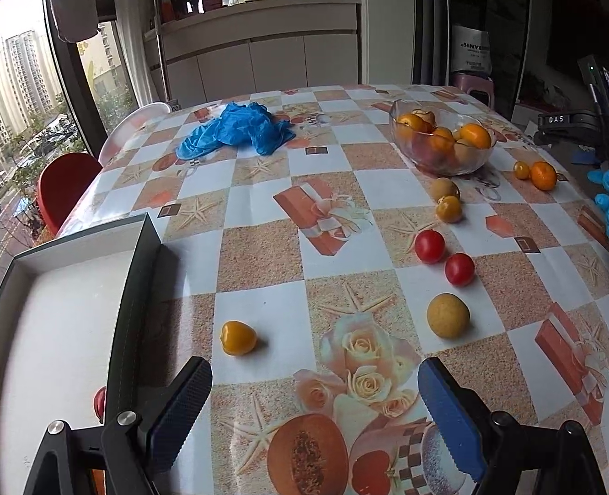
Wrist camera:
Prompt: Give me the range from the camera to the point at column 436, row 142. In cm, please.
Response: 23.6

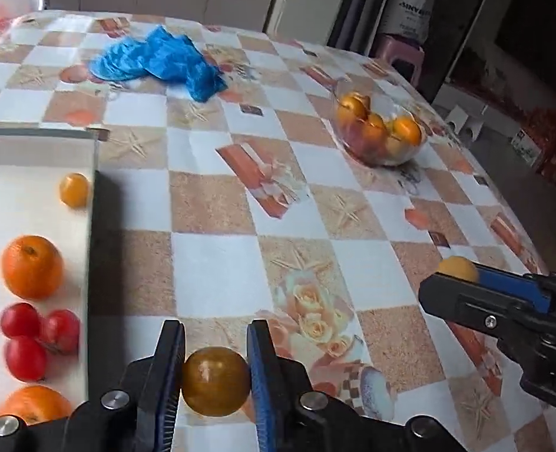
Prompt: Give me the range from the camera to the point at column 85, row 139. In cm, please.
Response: 23.7

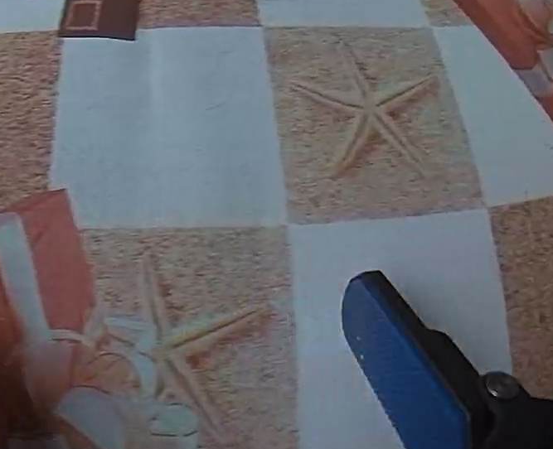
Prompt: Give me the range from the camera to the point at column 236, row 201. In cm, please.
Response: 13.5

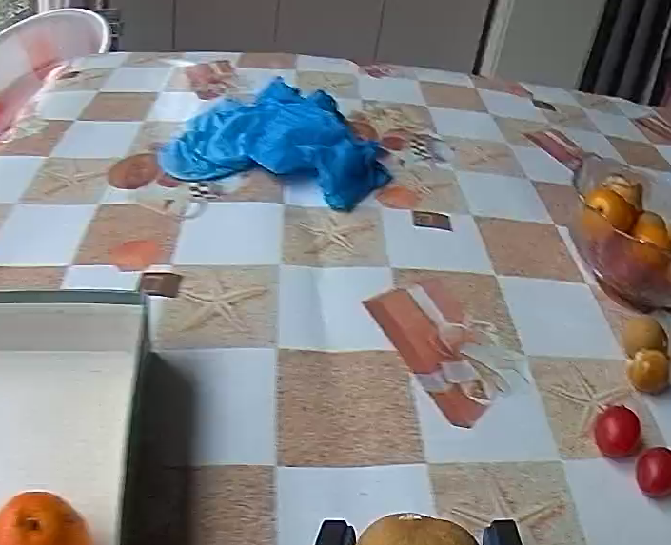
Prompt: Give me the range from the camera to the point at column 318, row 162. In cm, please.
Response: 37.6

